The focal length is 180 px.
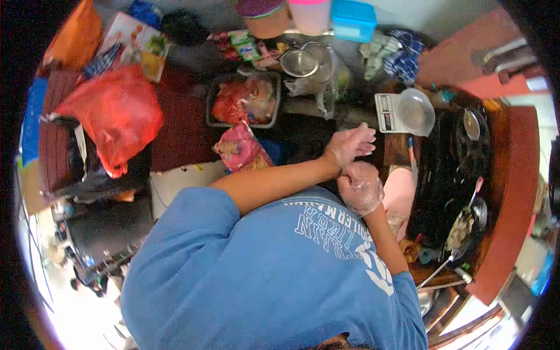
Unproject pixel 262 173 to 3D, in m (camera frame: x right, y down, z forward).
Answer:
(-0.057, -0.016, 0.376)

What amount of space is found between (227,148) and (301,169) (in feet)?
2.070

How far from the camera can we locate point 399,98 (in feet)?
1.739

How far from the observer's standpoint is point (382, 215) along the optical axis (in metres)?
0.357

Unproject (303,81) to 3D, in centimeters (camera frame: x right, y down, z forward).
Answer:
(6.4, -45.0, 72.8)

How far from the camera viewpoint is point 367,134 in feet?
1.258

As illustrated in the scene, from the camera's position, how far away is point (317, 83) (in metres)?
0.702

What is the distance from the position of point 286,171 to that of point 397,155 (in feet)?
1.630

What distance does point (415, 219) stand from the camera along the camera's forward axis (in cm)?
61.4

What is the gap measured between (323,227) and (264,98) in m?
0.729

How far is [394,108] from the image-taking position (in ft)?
1.816

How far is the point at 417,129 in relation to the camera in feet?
1.763

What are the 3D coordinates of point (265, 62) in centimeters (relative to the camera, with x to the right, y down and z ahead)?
(-10.6, -53.0, 67.5)

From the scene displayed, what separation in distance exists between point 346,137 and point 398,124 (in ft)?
1.228

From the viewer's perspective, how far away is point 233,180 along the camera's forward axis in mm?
370

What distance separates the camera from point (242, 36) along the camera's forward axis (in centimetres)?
46.3

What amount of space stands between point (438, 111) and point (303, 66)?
596 millimetres
